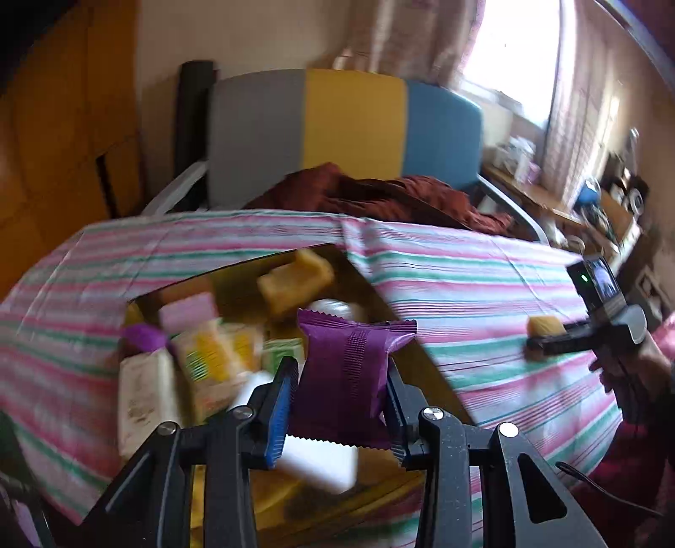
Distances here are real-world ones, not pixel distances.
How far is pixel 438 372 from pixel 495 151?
1.523 metres

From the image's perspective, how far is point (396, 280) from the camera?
1.188 ft

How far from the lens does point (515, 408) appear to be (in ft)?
0.738

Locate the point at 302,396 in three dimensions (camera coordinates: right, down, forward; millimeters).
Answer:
(-14, 42, 100)

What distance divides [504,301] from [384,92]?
854mm

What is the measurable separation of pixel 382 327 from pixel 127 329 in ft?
0.825

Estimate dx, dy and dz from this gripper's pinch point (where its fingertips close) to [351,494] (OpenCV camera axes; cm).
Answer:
(1.3, 13.1, 3.7)

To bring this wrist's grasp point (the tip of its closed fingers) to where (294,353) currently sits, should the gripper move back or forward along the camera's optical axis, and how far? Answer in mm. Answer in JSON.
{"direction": "forward", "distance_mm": 98}

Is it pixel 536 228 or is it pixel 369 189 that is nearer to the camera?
pixel 369 189

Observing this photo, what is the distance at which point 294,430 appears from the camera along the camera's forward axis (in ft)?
0.317

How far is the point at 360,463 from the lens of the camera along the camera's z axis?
189mm

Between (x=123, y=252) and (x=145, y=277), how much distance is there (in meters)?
0.129

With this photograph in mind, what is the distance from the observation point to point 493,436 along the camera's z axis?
0.065 m

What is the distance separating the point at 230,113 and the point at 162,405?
38.67 inches

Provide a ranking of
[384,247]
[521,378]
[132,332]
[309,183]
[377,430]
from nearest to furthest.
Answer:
1. [377,430]
2. [132,332]
3. [521,378]
4. [384,247]
5. [309,183]

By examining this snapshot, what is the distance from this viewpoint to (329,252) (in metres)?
0.323

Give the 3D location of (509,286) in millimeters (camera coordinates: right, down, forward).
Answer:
(315, -14, 394)

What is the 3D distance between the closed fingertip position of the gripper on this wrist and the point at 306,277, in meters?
0.161

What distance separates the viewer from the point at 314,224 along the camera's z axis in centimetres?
45.4

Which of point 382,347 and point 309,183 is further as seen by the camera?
point 309,183

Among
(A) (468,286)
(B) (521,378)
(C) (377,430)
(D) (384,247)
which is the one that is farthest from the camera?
(D) (384,247)

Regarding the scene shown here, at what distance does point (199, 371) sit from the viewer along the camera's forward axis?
0.193 meters

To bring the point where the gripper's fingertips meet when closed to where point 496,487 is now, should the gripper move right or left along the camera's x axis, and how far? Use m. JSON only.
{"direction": "right", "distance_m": 0.046}

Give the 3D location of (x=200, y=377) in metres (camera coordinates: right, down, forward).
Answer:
(-0.115, 0.070, 0.189)

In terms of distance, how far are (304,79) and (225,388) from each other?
0.993 meters

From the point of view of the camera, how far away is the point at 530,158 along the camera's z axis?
0.922 meters

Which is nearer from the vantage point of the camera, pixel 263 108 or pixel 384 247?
pixel 384 247
